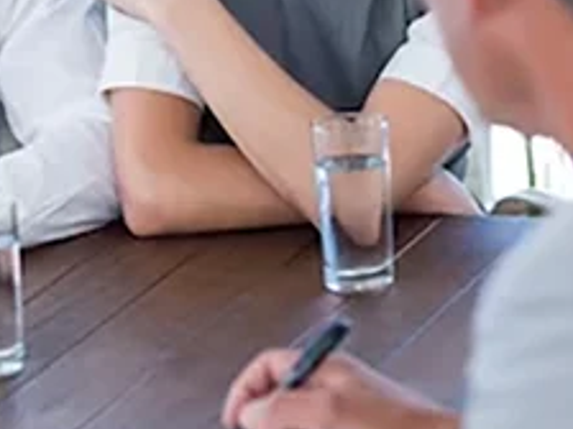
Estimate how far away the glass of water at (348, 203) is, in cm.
363.2
